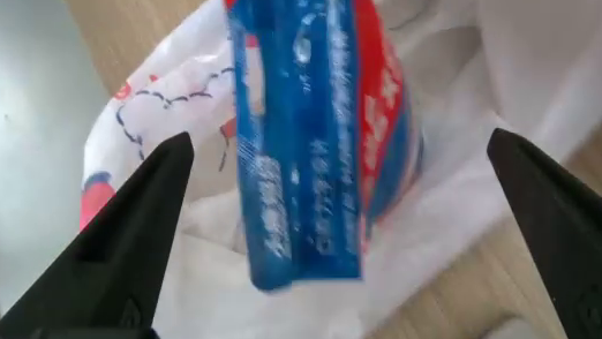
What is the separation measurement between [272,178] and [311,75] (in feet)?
0.114

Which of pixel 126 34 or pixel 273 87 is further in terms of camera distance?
pixel 126 34

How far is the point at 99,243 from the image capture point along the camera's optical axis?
0.278ft

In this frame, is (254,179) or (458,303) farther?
(458,303)

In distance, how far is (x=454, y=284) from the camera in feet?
0.721

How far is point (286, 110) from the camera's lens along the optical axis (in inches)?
4.67

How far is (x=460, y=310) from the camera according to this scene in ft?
0.711

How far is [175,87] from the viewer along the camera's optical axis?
0.182 m

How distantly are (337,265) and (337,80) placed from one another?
2.31 inches

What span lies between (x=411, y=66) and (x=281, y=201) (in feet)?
0.442

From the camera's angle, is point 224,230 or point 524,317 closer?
point 524,317

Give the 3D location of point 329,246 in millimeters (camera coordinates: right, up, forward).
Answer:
(9, -24, 121)

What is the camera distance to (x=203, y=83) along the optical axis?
0.183 m

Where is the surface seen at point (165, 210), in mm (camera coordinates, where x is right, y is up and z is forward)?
(-37, -11, 104)

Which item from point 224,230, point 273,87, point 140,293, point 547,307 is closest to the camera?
point 140,293

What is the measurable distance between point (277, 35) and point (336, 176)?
4.9 cm

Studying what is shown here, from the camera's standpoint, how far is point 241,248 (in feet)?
0.851

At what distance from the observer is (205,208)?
10.68 inches

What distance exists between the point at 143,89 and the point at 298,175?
0.350ft

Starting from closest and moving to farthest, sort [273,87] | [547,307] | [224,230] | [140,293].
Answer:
[140,293] → [273,87] → [547,307] → [224,230]

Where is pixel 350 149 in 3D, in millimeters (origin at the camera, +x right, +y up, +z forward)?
(16, 7, 120)

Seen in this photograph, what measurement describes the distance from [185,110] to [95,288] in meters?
0.123

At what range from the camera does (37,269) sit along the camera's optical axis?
1.360 metres
